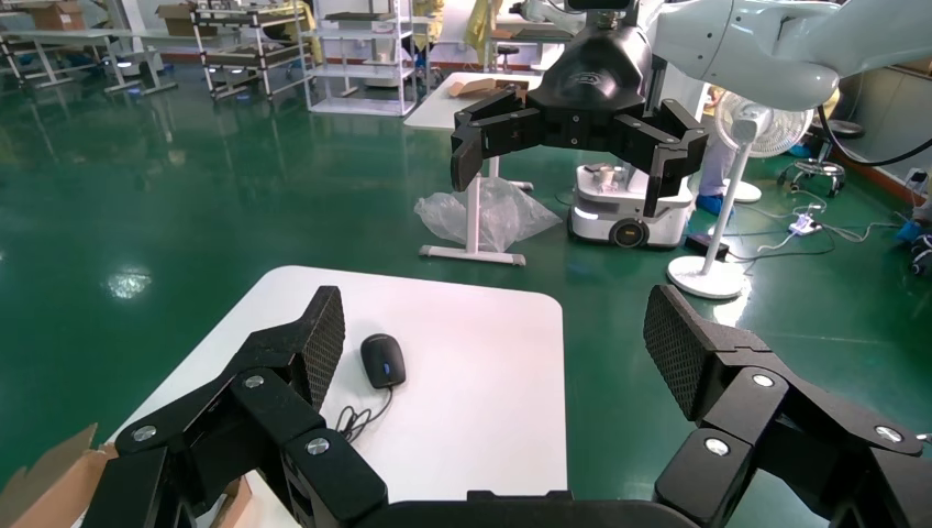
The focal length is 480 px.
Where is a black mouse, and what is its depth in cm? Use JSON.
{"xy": [383, 359], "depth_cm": 62.8}
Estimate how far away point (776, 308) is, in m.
1.543
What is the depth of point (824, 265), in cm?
178.8
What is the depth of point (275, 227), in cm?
207.6
